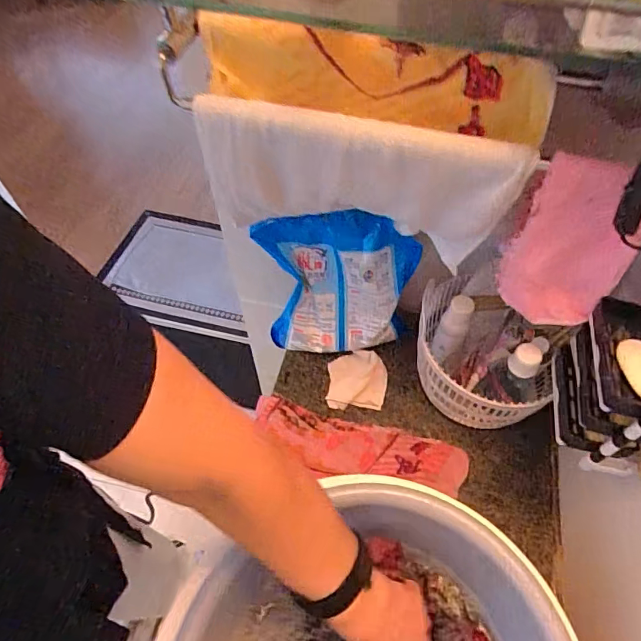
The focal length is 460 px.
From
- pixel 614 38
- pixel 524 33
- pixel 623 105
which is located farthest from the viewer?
pixel 623 105

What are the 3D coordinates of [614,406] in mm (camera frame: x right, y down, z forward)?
(272, 79, 411)

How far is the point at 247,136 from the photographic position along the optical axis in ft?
1.493

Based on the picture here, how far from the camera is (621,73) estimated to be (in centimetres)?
38.7

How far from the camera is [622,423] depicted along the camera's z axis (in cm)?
43.2

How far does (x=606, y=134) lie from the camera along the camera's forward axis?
1.486 ft

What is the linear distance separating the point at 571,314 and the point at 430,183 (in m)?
0.222

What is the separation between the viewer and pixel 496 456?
68.9cm

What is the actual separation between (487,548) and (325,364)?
0.392 metres

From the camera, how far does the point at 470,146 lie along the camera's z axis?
1.336ft

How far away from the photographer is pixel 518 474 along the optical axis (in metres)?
0.671

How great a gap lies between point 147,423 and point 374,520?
12.65 inches

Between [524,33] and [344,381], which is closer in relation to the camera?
[524,33]

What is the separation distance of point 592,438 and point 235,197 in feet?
1.566

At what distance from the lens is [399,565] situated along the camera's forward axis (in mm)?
460

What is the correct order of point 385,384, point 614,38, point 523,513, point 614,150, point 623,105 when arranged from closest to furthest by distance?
1. point 614,38
2. point 623,105
3. point 614,150
4. point 523,513
5. point 385,384

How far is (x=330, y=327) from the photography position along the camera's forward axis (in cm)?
73.6

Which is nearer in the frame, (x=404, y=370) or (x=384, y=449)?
(x=384, y=449)

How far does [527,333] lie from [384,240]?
0.829 feet

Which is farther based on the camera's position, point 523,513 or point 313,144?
point 523,513

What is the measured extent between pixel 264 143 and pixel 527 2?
0.251 m

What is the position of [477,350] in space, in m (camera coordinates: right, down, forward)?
(0.224, 0.042, 0.642)

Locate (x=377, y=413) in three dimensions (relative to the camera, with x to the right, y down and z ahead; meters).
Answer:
(0.092, 0.147, 0.729)
